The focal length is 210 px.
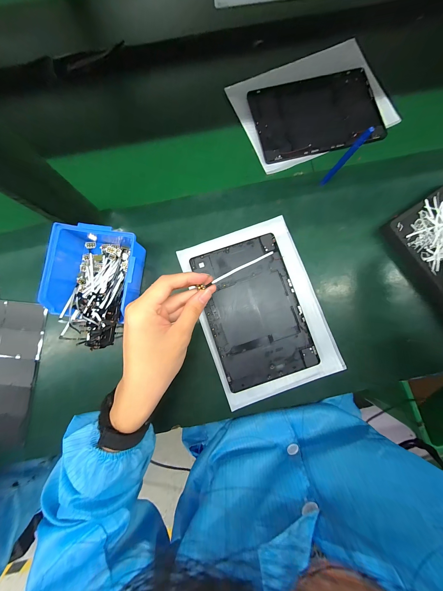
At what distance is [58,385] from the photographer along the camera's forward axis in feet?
1.14

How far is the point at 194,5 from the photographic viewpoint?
0.53 meters

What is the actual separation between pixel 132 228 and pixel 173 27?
64.9 cm

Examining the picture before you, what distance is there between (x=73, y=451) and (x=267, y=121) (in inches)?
23.29

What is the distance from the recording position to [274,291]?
0.36 meters

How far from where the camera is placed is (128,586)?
0.694ft

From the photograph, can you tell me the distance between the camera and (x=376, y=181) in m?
0.37

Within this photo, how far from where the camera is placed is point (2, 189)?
0.772 feet

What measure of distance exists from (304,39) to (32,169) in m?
0.59

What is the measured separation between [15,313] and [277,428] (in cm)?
49.1

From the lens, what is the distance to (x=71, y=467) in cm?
22.3

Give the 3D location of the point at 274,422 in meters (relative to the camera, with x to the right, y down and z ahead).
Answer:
(0.095, 0.229, 0.376)

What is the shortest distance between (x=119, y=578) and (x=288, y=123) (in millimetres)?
687

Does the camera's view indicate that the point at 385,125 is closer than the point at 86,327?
No

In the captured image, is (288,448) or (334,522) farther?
(288,448)

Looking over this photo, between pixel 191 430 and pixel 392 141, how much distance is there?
717 mm

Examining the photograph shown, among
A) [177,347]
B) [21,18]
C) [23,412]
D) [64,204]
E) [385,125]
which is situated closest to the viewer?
[177,347]

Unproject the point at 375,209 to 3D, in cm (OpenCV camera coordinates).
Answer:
(26.6, -14.8, 36.2)

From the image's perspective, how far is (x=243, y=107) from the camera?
0.40m

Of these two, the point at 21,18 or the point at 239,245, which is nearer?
the point at 239,245

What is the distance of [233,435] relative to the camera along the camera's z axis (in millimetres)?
377

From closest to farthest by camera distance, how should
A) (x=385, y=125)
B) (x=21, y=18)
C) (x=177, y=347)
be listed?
(x=177, y=347) → (x=385, y=125) → (x=21, y=18)

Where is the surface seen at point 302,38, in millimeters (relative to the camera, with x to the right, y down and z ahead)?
(170, -538, 439)
